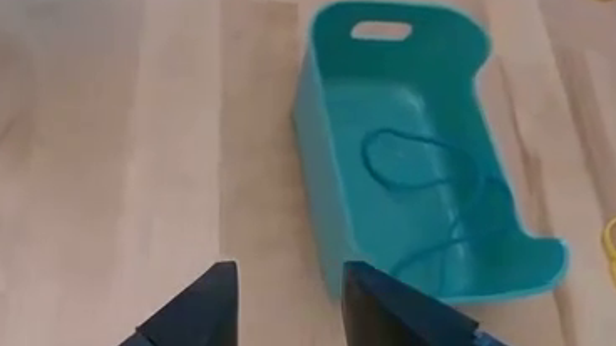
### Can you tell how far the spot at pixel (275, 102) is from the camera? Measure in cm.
That's 31.1 centimeters.

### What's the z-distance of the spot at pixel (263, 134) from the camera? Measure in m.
Around 0.299 meters.

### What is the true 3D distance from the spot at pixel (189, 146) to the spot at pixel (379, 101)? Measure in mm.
I'd say 118 millimeters.

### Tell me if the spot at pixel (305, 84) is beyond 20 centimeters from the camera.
Yes.

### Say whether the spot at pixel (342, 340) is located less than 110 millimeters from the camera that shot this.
No.

